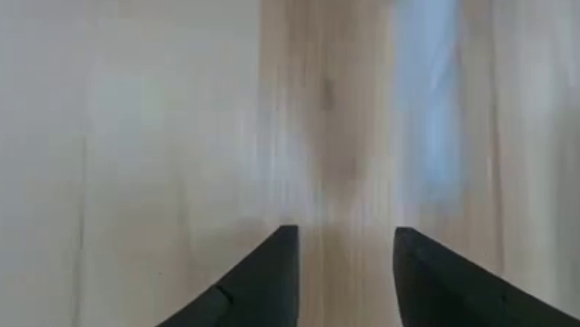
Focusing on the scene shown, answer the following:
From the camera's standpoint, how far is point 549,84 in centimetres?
15.1

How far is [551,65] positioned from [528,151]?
3.1 centimetres

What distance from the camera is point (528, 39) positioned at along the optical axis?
5.92 inches

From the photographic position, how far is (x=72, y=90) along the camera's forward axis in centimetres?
11.4

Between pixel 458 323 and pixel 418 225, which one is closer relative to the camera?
pixel 458 323

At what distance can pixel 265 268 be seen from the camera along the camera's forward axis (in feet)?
0.266

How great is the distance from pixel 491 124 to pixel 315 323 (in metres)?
0.081

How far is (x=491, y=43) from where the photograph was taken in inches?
5.77

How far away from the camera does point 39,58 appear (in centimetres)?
11.3

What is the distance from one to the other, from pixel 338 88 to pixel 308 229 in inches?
1.58

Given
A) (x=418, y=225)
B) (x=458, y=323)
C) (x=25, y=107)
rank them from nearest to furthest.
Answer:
(x=458, y=323) < (x=25, y=107) < (x=418, y=225)

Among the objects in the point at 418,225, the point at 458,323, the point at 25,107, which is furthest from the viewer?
the point at 418,225

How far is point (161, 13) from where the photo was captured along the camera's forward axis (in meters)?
0.121

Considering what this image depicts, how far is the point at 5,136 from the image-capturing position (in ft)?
0.361

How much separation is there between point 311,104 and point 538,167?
0.255 feet

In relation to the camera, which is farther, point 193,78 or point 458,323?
point 193,78

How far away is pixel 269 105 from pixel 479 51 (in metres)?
0.071

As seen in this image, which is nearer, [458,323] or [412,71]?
[458,323]

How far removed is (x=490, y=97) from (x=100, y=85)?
0.113 meters

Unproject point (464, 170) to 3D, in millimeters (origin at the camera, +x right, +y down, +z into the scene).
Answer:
(53, 2, 140)

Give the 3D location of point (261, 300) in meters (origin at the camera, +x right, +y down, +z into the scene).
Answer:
(-0.004, 0.020, 0.069)

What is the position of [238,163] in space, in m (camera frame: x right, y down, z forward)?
(-0.013, 0.000, 0.123)

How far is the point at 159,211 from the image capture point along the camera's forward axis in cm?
11.7
